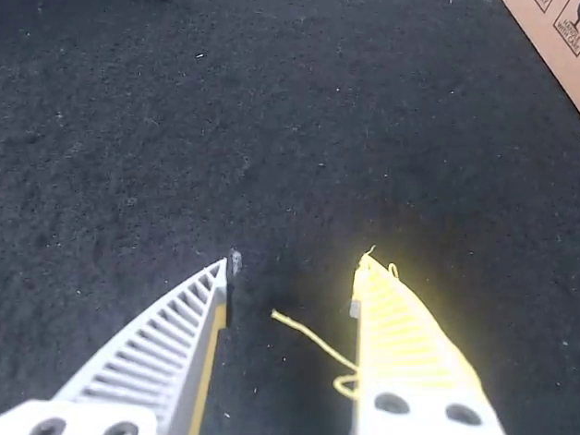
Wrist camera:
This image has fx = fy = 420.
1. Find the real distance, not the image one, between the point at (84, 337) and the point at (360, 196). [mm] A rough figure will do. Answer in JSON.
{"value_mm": 120}
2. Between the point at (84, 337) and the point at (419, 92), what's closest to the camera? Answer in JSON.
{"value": "point at (84, 337)"}
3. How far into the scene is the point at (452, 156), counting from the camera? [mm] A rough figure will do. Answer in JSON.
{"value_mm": 185}
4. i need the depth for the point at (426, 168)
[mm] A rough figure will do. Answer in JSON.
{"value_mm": 182}
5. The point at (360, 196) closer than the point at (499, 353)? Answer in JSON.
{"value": false}
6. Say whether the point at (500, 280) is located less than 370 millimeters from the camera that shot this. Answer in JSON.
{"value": true}
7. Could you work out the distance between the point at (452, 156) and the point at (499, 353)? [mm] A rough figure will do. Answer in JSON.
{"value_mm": 82}
